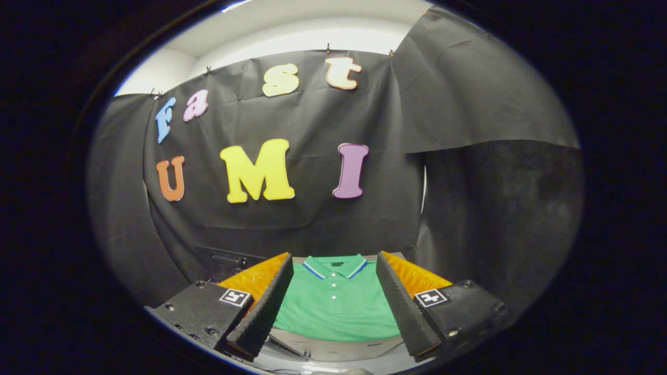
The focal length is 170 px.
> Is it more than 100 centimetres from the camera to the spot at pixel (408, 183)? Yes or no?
no
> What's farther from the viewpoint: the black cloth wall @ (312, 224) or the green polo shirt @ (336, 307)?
The farther one is the black cloth wall.
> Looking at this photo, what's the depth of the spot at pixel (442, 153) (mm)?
Depth: 586 millimetres.
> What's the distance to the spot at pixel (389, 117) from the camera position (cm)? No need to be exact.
Roughly 74 centimetres.
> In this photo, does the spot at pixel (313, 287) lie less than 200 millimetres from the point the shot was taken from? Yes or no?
no
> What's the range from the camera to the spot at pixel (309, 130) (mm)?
Looks like 715 millimetres.
